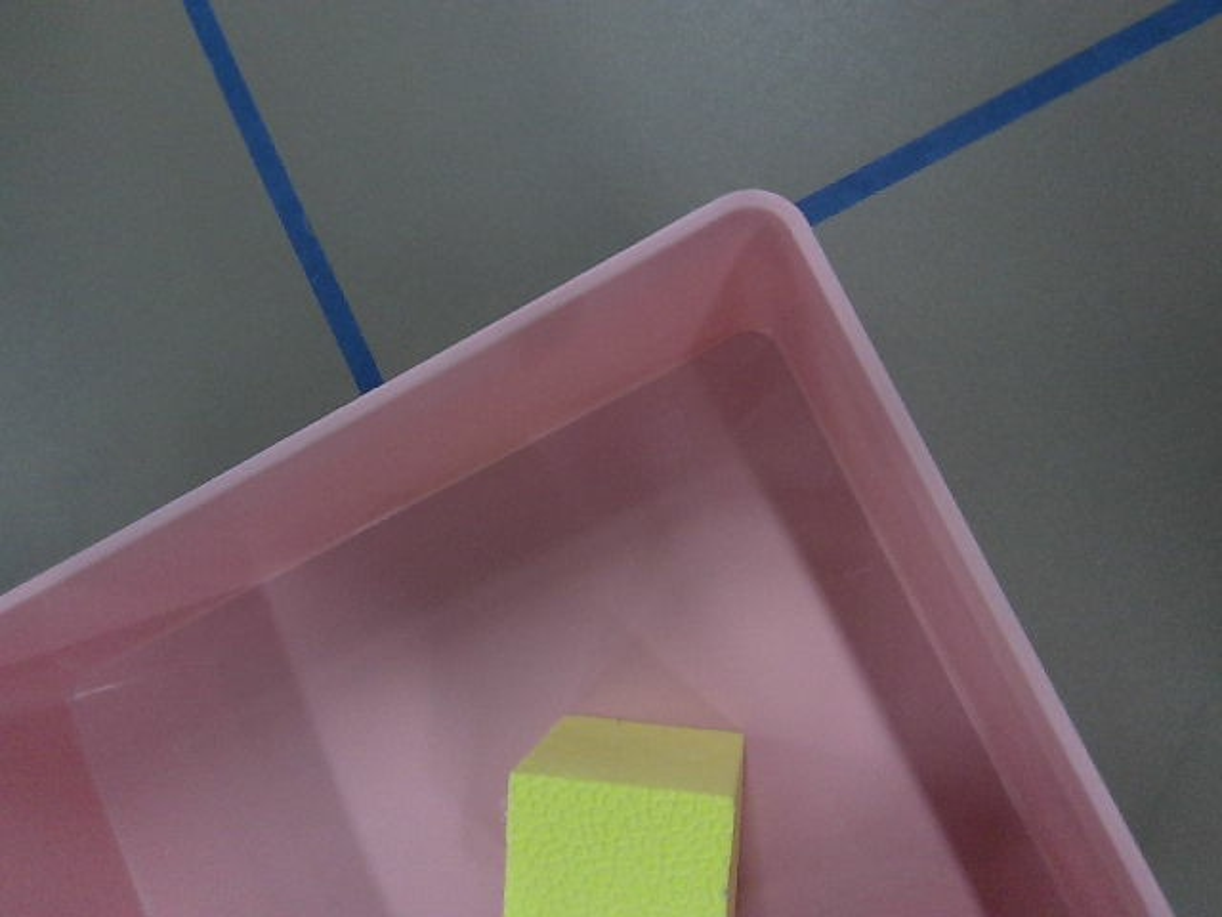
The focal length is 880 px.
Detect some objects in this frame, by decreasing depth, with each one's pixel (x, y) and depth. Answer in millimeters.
pink plastic bin: [682, 482]; 297 mm
yellow foam cube: [608, 816]; 235 mm

